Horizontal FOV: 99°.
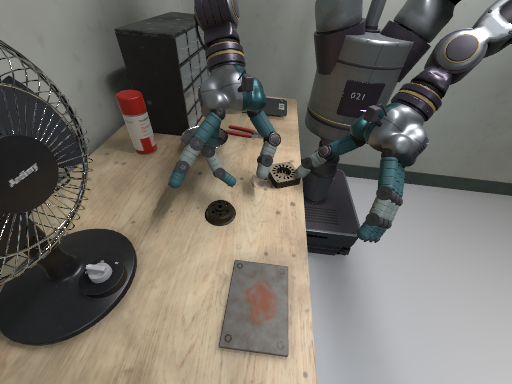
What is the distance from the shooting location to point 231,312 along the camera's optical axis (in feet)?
1.248

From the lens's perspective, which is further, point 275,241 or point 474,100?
point 474,100

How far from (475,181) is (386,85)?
191.2 cm

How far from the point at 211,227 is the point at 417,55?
3.182ft

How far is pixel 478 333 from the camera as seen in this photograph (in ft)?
3.998

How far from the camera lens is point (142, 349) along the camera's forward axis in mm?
342

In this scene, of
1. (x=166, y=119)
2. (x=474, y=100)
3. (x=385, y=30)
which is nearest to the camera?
(x=166, y=119)

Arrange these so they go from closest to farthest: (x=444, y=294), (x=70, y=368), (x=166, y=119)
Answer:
1. (x=70, y=368)
2. (x=166, y=119)
3. (x=444, y=294)

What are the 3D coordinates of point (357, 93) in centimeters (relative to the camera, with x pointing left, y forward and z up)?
(-40.4, 87.9, 39.2)

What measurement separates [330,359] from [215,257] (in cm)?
103.7

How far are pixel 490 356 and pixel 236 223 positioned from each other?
160.6 cm

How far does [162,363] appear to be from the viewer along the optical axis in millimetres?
331

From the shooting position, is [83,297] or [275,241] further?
[275,241]

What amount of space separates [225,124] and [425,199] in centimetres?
200.0

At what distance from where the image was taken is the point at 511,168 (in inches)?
74.76

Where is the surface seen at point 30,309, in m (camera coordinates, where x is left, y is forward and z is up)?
(0.355, 0.347, -0.185)

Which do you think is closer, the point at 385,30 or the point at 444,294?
the point at 385,30

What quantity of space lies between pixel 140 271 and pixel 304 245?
1.119 ft

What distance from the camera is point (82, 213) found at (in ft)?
1.694

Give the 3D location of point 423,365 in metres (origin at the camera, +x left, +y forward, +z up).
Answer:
(-0.832, 1.098, -0.862)

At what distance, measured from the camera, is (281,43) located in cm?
144.2

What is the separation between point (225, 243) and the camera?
0.485 metres

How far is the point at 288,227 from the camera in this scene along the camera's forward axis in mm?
528
